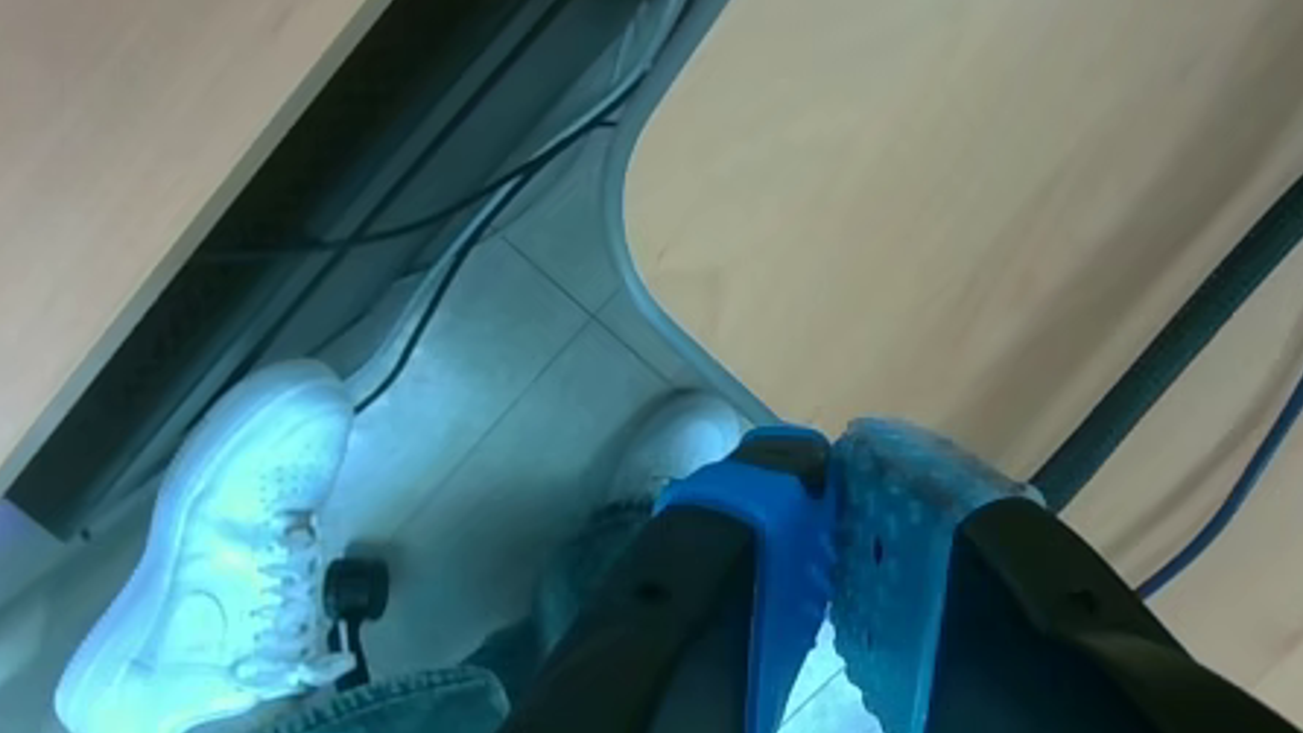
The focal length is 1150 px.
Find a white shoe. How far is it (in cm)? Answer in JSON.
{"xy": [214, 632], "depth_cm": 64.3}
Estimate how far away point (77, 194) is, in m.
0.391
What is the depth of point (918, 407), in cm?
39.2
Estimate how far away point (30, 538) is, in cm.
71.5
